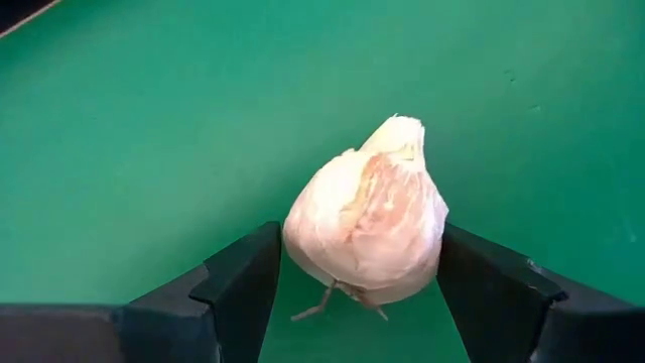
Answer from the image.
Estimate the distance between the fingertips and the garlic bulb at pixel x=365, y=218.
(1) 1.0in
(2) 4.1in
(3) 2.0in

(1) 1.0in

